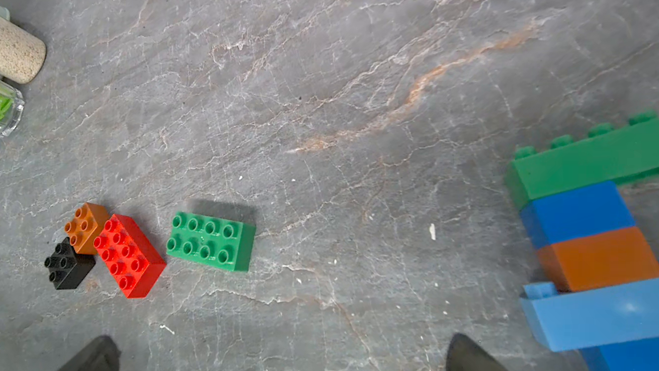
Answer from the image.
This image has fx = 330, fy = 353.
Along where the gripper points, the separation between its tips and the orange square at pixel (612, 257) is 1.8in.
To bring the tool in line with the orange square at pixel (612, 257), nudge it right.
